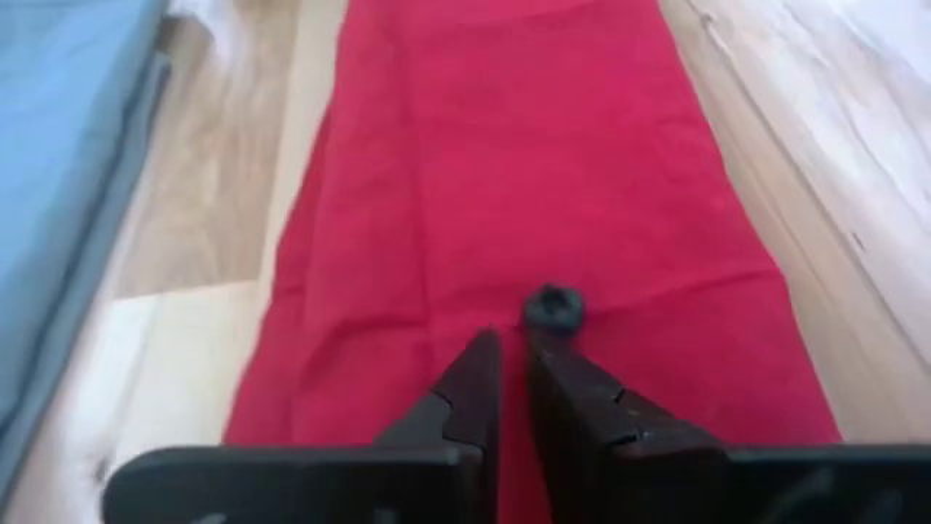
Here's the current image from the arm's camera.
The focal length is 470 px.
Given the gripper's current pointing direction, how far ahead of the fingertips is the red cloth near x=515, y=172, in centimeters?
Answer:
4.9
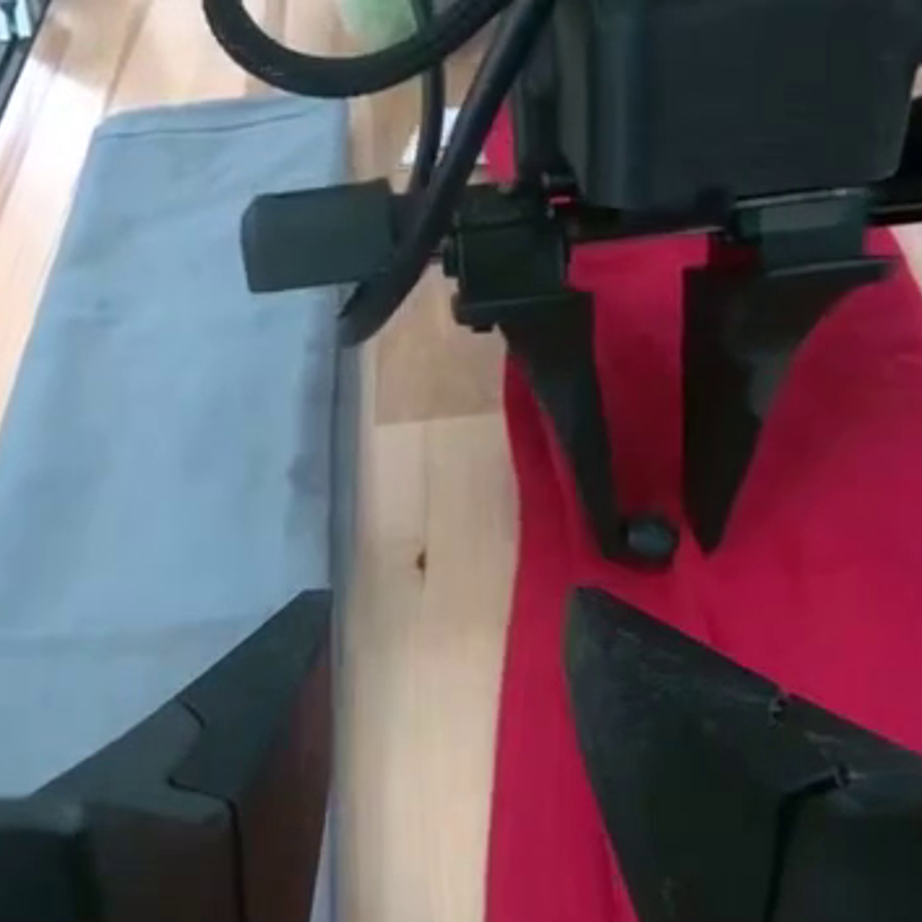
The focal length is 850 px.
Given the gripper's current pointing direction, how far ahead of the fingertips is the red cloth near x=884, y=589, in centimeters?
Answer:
8.0
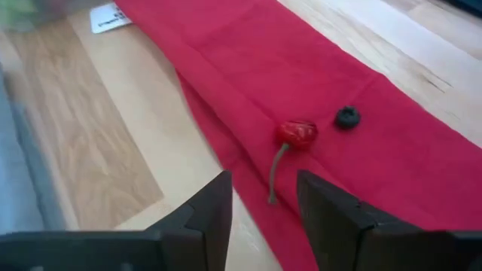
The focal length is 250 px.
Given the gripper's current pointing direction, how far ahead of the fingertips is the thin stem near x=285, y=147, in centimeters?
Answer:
3.6
